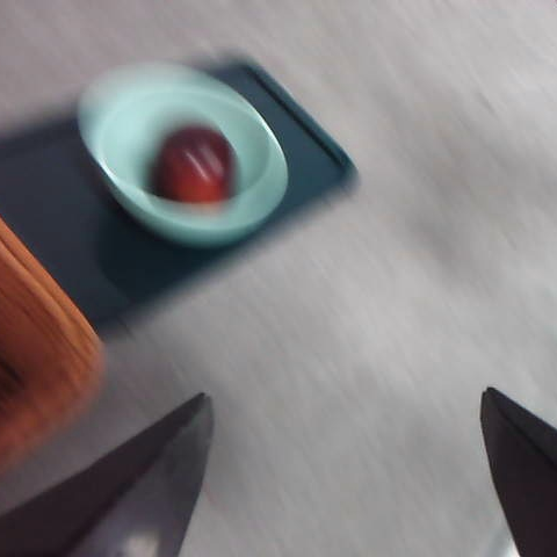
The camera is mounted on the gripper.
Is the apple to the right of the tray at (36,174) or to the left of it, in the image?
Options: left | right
right
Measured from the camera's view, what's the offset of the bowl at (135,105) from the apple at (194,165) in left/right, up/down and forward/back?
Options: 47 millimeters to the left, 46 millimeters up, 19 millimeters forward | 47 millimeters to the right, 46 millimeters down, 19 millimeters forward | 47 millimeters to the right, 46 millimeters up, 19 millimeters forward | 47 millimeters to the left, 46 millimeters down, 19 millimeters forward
47 millimeters to the left, 46 millimeters up, 19 millimeters forward
